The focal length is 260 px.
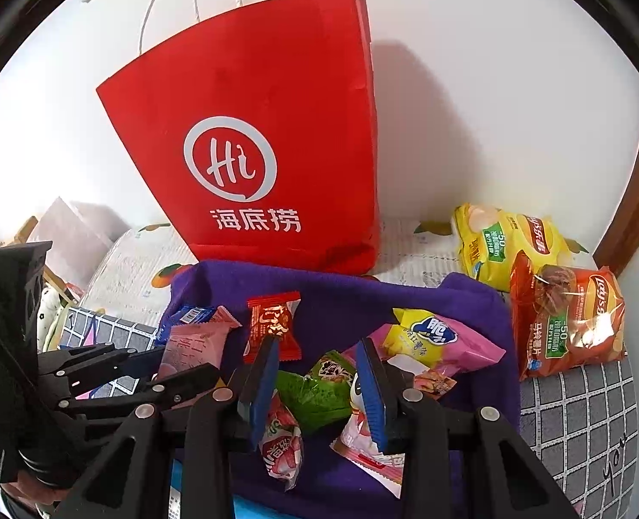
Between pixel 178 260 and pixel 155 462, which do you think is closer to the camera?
pixel 155 462

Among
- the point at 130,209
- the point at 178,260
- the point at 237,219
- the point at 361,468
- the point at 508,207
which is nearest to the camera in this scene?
the point at 361,468

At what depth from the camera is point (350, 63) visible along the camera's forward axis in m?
0.125

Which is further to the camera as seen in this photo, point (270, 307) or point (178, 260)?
point (178, 260)

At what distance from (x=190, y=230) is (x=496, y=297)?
32.4 cm

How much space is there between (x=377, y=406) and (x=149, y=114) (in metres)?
0.244

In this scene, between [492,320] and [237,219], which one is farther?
[237,219]

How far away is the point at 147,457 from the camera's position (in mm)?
41

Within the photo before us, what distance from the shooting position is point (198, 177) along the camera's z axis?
208mm

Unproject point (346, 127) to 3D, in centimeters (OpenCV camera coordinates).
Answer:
(1.8, -8.8, 15.9)

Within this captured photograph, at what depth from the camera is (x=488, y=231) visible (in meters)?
0.238

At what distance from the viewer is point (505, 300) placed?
0.225 meters

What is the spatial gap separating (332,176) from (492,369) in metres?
0.200

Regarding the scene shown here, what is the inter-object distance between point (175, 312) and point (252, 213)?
136 mm

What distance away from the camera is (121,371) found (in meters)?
0.131

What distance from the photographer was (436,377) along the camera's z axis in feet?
0.446

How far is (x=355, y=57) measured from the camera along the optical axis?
4.77 inches

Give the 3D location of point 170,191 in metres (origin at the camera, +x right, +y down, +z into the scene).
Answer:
(-0.150, -0.071, 0.229)

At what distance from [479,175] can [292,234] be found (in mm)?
248

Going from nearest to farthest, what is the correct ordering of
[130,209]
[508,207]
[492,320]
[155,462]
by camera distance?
1. [155,462]
2. [492,320]
3. [508,207]
4. [130,209]

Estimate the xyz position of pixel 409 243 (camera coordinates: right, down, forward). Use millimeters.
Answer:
(113, -21, 317)

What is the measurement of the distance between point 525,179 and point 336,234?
27.8 cm

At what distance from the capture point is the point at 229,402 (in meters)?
0.069
